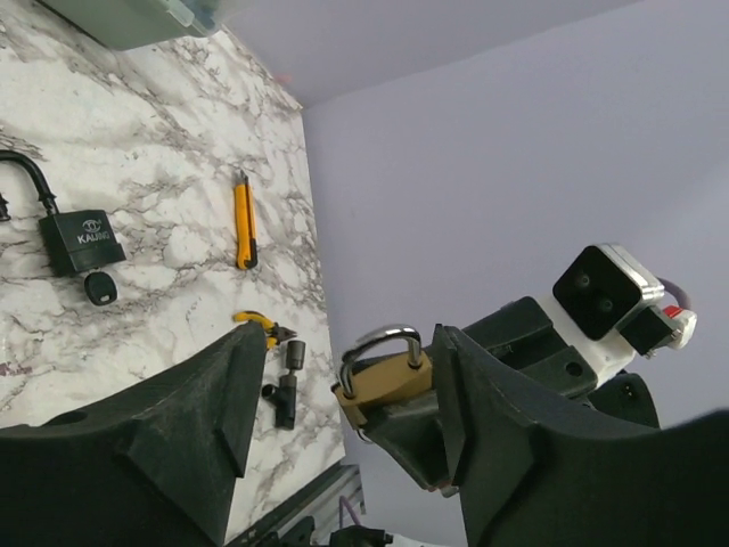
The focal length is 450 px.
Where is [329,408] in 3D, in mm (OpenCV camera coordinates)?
(-69, 232, 802)

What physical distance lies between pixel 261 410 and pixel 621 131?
0.747 meters

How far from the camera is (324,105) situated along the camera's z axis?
95.1 cm

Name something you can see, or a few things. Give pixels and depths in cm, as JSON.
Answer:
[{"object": "black padlock", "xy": [80, 242], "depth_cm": 35.0}, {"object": "key", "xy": [100, 288], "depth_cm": 36.9}, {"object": "desk", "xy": [149, 149], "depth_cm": 48.2}]

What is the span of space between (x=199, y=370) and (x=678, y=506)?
0.089 m

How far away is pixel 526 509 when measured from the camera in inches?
2.61

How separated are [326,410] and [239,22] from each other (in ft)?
2.156

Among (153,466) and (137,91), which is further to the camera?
(137,91)

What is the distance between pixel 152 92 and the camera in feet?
1.643

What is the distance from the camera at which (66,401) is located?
343 millimetres

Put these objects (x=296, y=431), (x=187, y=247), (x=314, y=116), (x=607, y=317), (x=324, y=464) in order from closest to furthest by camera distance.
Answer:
(x=607, y=317) → (x=187, y=247) → (x=296, y=431) → (x=324, y=464) → (x=314, y=116)

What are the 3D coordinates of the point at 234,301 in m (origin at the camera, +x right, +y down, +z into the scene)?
(-0.175, 0.029, 0.581)

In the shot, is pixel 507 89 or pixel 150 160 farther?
pixel 507 89

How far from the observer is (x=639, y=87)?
768 millimetres

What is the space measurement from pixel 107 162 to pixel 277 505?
46.5cm

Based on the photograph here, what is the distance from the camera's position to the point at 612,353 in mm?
240

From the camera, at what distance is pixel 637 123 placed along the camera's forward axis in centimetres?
76.3

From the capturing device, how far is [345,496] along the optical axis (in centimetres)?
78.2
